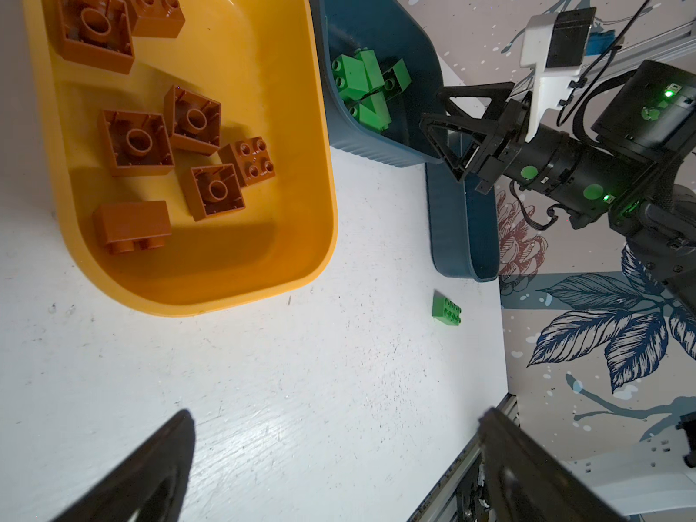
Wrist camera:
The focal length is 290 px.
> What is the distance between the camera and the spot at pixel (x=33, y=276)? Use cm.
14.8 cm
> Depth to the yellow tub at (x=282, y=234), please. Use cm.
25.9 cm
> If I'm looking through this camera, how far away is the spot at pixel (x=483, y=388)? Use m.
0.640 m
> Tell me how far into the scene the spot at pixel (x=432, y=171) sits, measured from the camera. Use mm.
490 mm
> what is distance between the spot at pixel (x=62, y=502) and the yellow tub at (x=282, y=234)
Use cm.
20.1 cm
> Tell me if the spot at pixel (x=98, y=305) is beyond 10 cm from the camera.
yes
